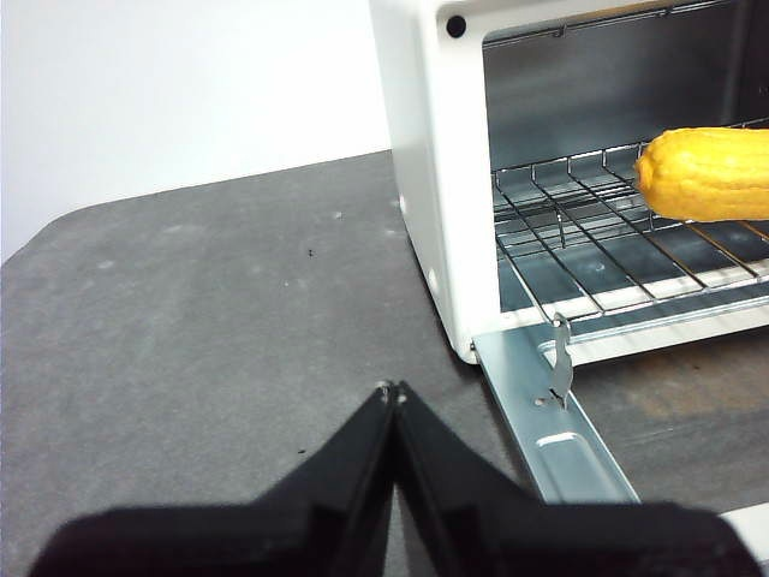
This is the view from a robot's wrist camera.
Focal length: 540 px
[INFO] TCP approach offset of the glossy yellow corn cob: 6 inches
[INFO] the oven forward distance from tips along the gripper's axis: 14 inches
[INFO] side shift to align with the glossy yellow corn cob: right: 6 inches
[INFO] the oven vert. offset from the gripper axis, wrist cam: up: 2 inches
[INFO] the oven left/right from fingers: right: 4 inches
